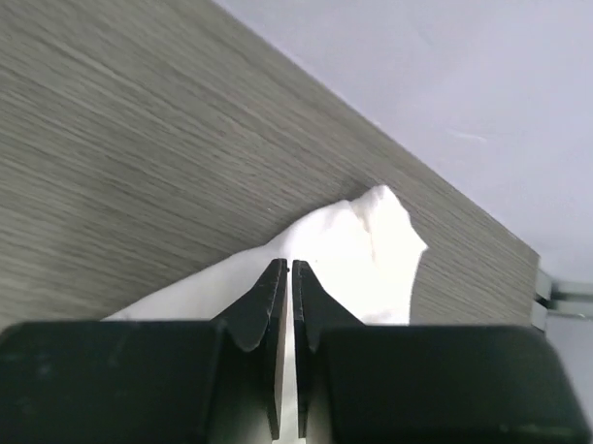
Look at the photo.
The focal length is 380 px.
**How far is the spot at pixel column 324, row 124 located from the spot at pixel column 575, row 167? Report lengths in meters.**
Roughly 0.146 metres

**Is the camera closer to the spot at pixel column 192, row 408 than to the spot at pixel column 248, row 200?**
Yes

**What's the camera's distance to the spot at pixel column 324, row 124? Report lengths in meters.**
Roughly 0.200 metres

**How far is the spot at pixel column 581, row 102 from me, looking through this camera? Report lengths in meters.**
Roughly 0.173 metres

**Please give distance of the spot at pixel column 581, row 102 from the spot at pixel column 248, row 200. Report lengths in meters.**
Roughly 0.159 metres

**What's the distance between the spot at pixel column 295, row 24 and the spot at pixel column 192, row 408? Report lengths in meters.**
Roughly 0.183 metres

